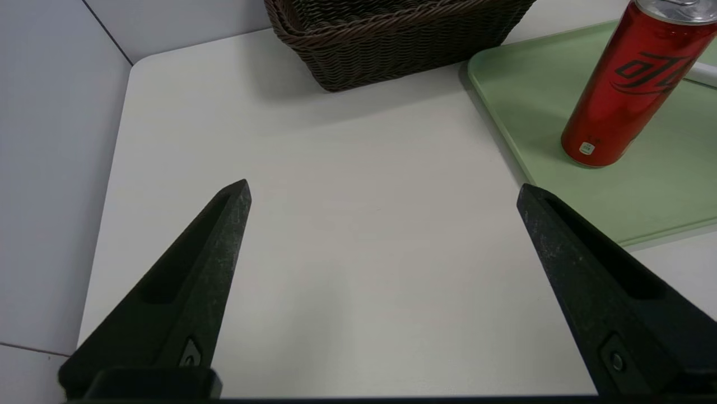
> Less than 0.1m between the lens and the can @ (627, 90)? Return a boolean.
False
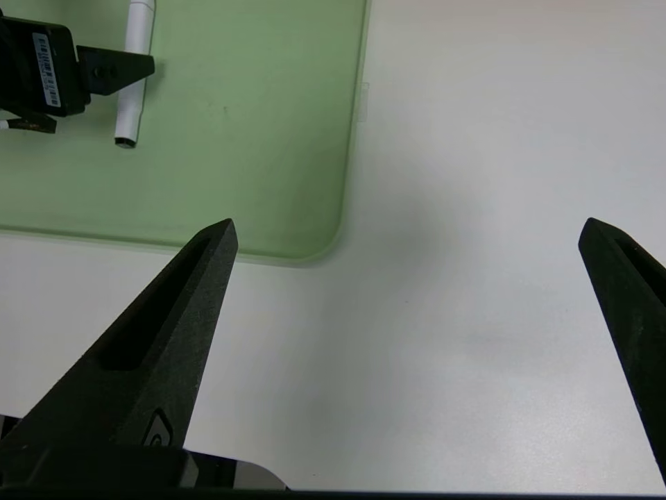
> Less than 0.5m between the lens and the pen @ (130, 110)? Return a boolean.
True
